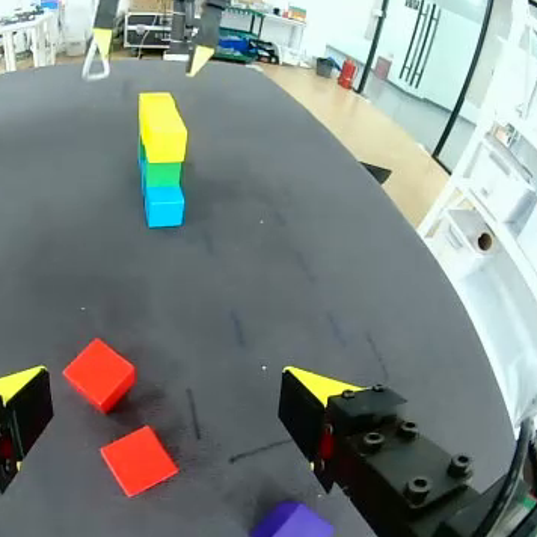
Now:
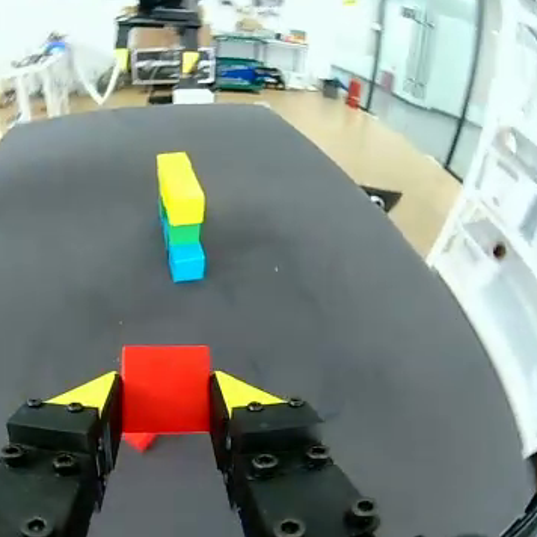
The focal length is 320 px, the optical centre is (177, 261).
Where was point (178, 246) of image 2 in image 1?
[156, 188]
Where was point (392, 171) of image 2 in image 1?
[380, 151]
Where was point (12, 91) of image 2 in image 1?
[0, 49]
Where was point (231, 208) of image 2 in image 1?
[216, 161]
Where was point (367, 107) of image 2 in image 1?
[359, 90]
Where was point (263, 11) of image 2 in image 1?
out of view
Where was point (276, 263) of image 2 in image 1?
[261, 217]
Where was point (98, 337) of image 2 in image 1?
[63, 283]
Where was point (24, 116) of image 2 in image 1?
[10, 71]
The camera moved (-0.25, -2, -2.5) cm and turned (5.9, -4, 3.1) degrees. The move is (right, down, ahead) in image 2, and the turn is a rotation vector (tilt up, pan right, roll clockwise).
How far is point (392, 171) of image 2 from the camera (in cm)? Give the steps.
Same point in image 1: (380, 151)
Lens distortion: too large to triangulate
Estimated depth ≈ 230.5 cm
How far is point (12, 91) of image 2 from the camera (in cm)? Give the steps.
Same point in image 1: (0, 49)
Lens distortion: too large to triangulate
Estimated depth ≈ 324.6 cm
